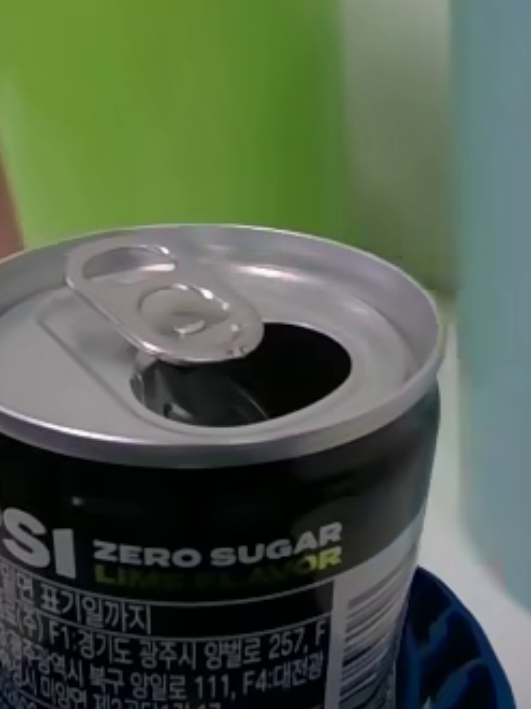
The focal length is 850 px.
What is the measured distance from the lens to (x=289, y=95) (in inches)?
12.01

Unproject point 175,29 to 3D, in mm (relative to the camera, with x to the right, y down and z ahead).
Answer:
(-30, -109, 274)

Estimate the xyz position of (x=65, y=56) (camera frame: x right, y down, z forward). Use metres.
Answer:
(-0.068, -0.103, 0.280)

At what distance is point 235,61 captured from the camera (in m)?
0.287

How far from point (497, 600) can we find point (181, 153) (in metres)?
0.186

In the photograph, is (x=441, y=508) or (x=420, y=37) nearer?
(x=441, y=508)

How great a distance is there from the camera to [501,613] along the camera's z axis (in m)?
0.286

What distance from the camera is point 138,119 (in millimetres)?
290

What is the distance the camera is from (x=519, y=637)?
0.278 m

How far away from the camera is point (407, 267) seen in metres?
0.477

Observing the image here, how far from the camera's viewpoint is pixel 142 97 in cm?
28.5

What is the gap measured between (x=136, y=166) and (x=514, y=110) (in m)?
0.142

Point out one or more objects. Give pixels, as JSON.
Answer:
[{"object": "aluminum can", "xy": [185, 548]}]

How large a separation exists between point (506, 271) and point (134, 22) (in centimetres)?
14.3

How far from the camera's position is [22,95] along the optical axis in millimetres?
297

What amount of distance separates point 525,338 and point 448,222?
0.221m
